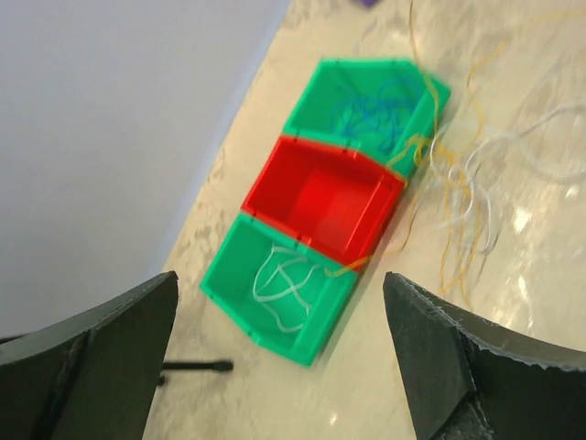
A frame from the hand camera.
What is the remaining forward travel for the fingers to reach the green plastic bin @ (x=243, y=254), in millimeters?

222 millimeters

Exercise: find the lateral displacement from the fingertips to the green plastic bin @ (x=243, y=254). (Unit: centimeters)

left by 6.9 centimeters

